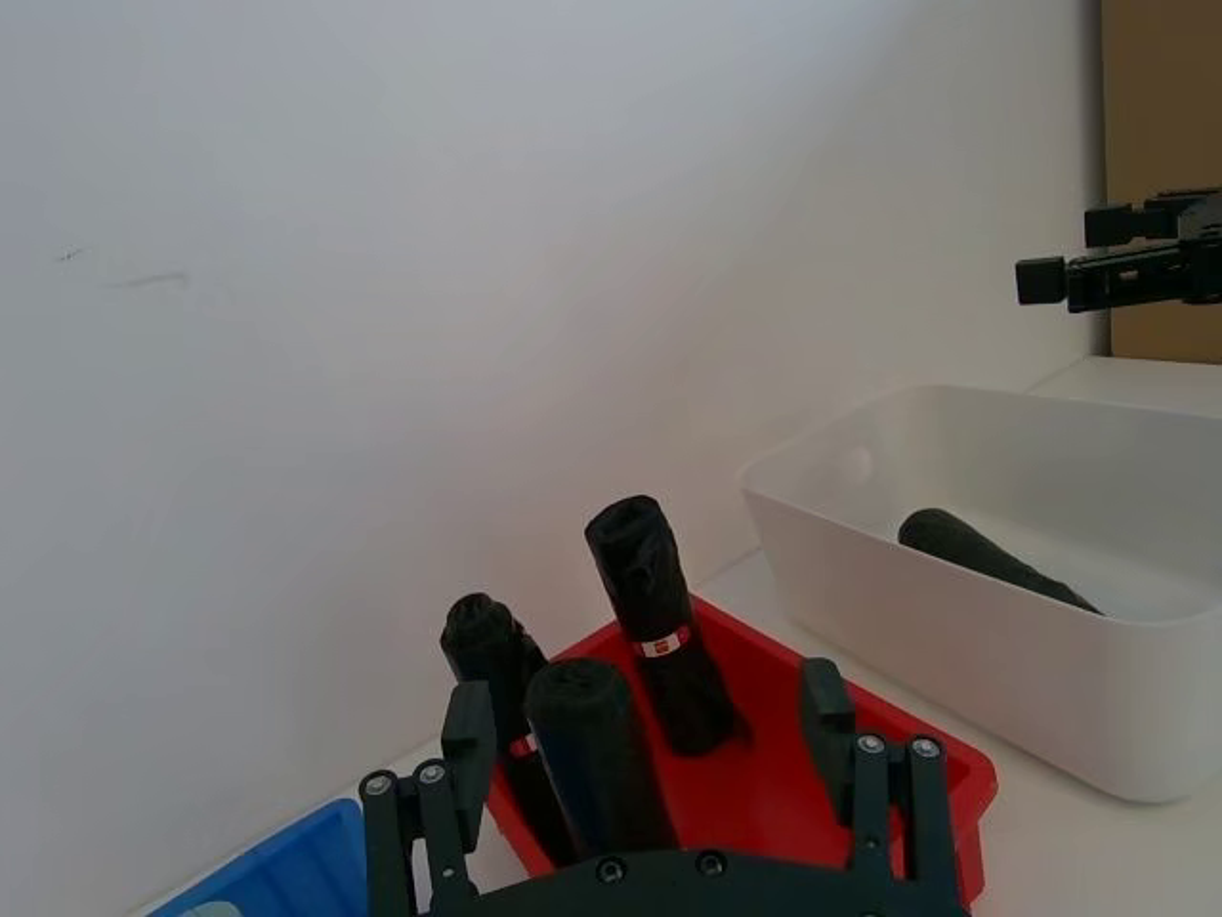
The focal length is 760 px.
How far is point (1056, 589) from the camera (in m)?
0.419
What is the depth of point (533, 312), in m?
0.520
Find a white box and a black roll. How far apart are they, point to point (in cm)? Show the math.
White box: pixel (1100, 495), depth ≈ 48.4 cm
Black roll: pixel (583, 715), depth ≈ 26.6 cm
Difference in the image plane ≈ 33.2 cm
Depth difference = 48.4 - 26.6 = 21.8 cm
Total distance = √(difference in the image plane² + depth difference²) = √(33.2² + 21.8²) = 39.7 cm
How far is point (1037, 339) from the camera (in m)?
0.808
